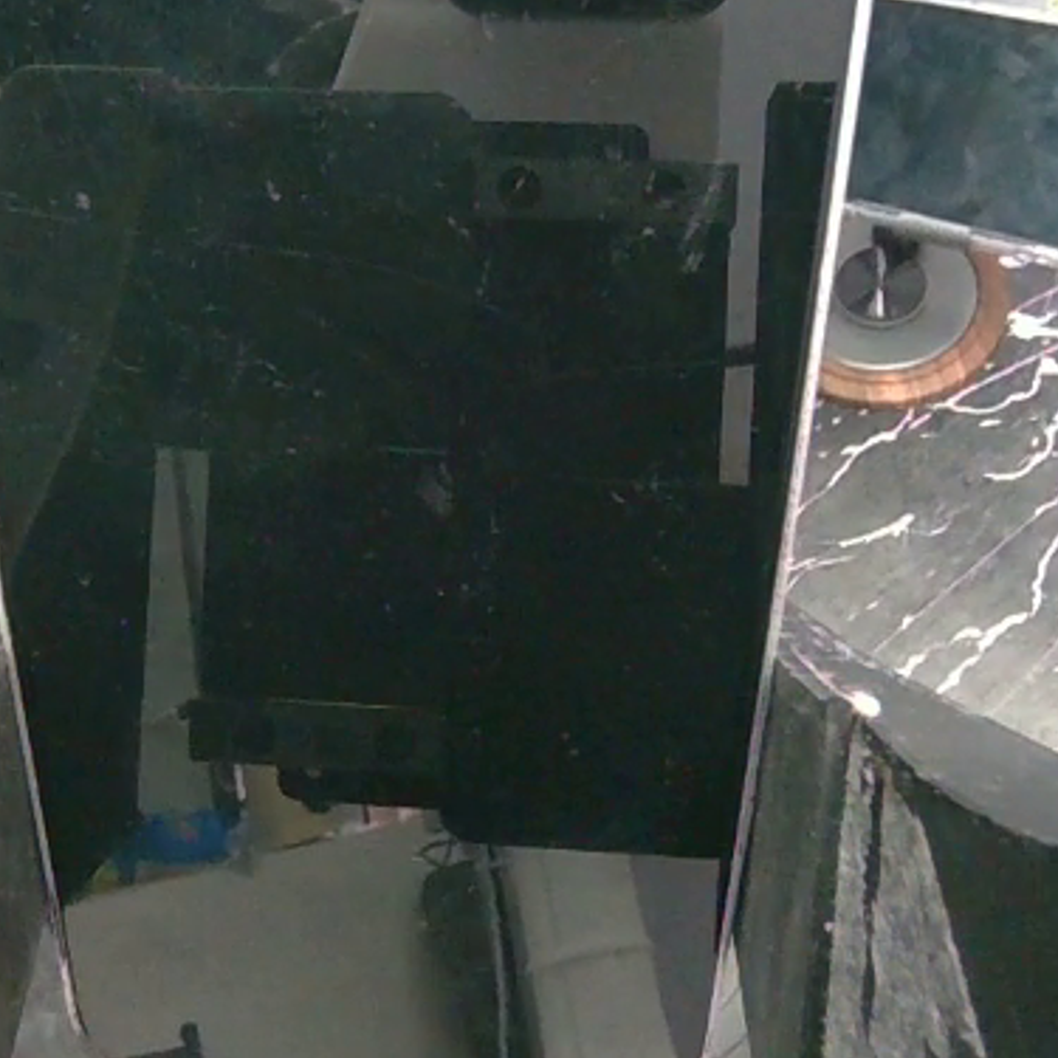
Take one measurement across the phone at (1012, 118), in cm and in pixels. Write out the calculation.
Real size ~ 7.5 cm
Edges: (993, 250), (1027, 16)
Apparent size = sqrt((1027 - 993)**2 + (250 - 16)**2) = 236 px
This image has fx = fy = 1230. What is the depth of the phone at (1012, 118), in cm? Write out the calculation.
Depth = focal length * real size / apparent size = 1230 * 7.5 / 236 = 39.1 cm
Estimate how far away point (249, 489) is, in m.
0.102
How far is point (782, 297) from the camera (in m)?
0.094
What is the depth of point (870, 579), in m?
0.431
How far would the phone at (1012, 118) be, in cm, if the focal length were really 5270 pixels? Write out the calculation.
Depth = focal length * real size / apparent size = 5270 * 7.5 / 236 = 167.5 cm
